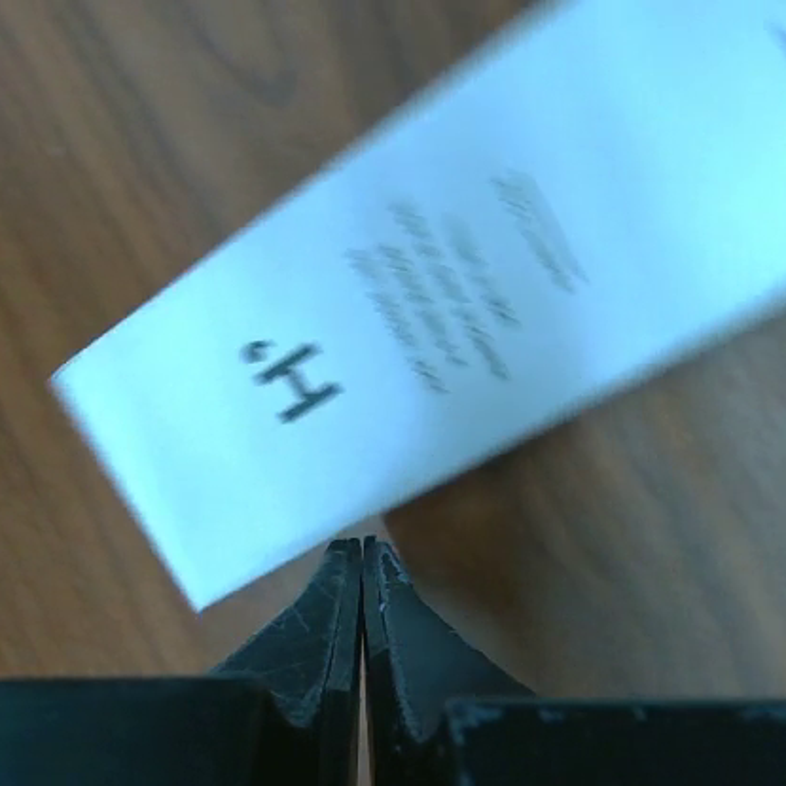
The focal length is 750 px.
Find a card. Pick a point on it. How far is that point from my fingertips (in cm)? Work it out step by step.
Where the fingertips would meet: pixel (362, 556), depth ≈ 14.9 cm
Card: pixel (639, 175), depth ≈ 11.3 cm
Forward = object depth - fingertip depth = 11.3 - 14.9 = -3.6 cm
Right of the fingertips ≈ 4.3 cm
Down from the fingertips ≈ -6.2 cm
Distance = sqrt(forward^2 + right^2 + down^2) = sqrt((-3.6)^2 + 4.3^2 + (-6.2)^2) = 8.4 cm
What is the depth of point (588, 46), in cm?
11.2
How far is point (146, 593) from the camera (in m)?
0.193
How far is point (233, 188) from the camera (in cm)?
16.4
